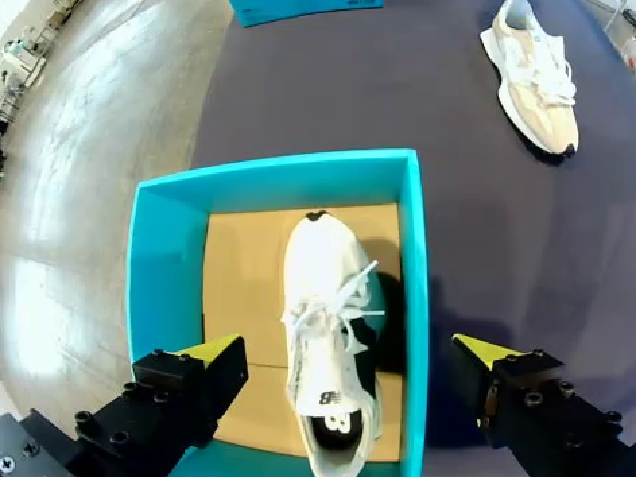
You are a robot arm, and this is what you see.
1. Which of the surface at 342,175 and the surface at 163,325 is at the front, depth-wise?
The surface at 342,175
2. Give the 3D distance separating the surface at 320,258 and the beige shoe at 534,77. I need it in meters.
0.386 m
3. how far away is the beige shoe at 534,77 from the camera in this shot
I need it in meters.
0.265 m
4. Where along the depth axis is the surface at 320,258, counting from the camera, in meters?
0.285 m
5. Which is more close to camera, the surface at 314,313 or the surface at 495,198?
The surface at 314,313
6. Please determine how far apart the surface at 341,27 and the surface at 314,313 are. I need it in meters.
0.494 m
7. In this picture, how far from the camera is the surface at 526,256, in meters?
0.301 m
